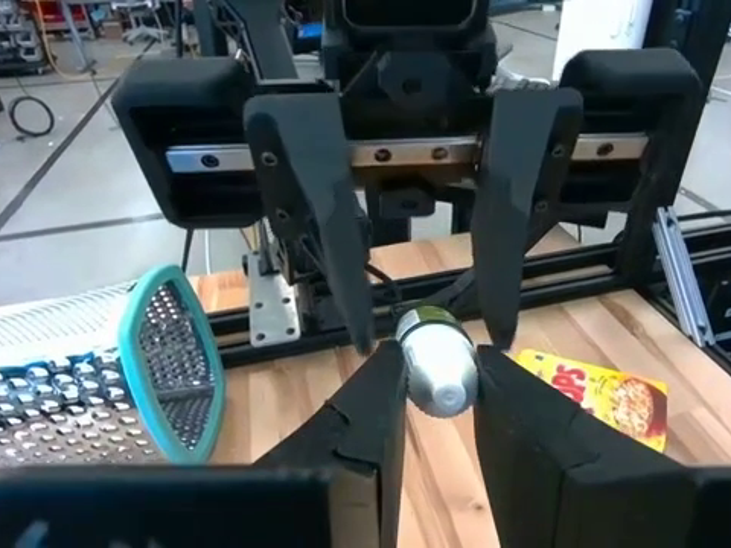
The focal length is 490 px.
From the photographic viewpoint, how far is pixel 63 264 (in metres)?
2.29

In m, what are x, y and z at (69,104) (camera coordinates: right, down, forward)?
(-2.404, -1.382, 4.126)

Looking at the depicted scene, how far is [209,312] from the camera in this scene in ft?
1.79

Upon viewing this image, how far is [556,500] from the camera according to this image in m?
0.06

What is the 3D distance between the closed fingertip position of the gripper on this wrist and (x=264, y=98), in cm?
9.2

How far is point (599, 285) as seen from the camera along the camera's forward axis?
55.9cm

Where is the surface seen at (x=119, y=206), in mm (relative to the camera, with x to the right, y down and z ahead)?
(-1333, -368, 2747)

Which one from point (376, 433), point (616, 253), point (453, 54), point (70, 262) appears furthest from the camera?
point (70, 262)

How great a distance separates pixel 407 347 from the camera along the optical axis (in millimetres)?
101

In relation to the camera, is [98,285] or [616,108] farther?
[98,285]

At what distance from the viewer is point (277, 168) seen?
157 mm

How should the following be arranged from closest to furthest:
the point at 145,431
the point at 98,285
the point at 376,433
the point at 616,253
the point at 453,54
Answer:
the point at 376,433 < the point at 453,54 < the point at 145,431 < the point at 616,253 < the point at 98,285

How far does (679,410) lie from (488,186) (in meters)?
0.40

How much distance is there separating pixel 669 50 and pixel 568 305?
42.8 centimetres

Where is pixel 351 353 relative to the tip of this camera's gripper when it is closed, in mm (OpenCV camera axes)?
(-30, 62, 400)

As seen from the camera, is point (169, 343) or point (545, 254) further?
point (545, 254)

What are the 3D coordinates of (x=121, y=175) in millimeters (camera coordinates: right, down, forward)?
(-1489, -601, 3089)

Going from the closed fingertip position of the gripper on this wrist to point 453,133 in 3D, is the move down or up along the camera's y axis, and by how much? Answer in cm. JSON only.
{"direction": "up", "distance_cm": 6.9}

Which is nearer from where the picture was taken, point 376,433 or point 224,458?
point 376,433

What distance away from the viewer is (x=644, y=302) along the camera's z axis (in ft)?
1.79

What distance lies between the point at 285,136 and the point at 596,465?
0.392 feet

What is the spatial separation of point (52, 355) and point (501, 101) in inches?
13.29

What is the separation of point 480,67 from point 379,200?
6.0cm

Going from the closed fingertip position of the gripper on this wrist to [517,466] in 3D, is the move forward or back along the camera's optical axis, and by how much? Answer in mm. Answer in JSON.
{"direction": "back", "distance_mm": 37}

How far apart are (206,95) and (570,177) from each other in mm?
133

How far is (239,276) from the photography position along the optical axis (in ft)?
2.09

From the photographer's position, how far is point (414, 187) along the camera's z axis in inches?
7.37
